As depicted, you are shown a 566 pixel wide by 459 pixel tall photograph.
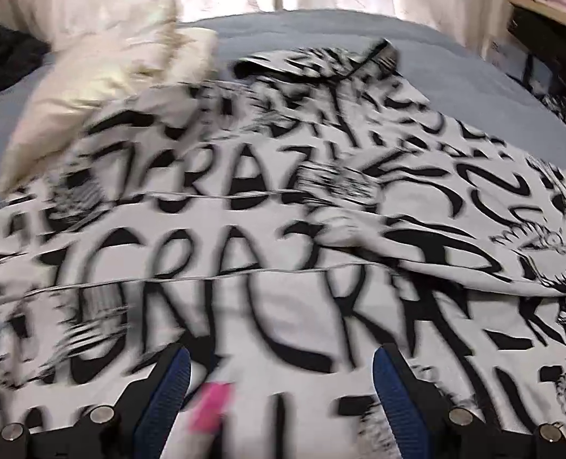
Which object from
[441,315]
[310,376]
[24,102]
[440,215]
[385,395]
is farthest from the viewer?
[24,102]

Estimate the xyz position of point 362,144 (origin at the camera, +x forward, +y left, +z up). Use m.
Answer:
(0.385, -0.094, 0.102)

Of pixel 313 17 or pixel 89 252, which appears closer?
pixel 89 252

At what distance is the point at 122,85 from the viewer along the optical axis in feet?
1.01

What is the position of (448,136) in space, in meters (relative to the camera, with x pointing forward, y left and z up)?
(0.415, -0.229, 0.134)

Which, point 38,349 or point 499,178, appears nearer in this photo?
point 38,349

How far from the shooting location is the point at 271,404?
0.16 metres

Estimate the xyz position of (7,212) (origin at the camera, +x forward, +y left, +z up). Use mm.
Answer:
(285, 310, 30)

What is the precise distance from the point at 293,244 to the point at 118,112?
0.22 meters

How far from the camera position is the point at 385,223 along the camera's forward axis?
0.869 feet

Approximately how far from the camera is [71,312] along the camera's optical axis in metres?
0.21

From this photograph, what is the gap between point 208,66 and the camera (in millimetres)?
409

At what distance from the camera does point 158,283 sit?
233 millimetres

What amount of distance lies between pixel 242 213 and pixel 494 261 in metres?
0.22

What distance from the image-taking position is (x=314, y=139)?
393mm

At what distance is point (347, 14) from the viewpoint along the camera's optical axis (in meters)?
0.97

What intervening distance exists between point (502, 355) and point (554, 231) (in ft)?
0.63

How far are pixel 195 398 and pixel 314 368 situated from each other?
0.07 m

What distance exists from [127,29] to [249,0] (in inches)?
35.66

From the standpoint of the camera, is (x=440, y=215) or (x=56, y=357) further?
(x=440, y=215)

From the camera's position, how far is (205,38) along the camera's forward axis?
44.6 centimetres

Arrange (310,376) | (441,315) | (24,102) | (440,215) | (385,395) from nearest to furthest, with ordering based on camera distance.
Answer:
1. (385,395)
2. (310,376)
3. (441,315)
4. (440,215)
5. (24,102)

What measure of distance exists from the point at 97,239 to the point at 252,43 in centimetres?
62.2
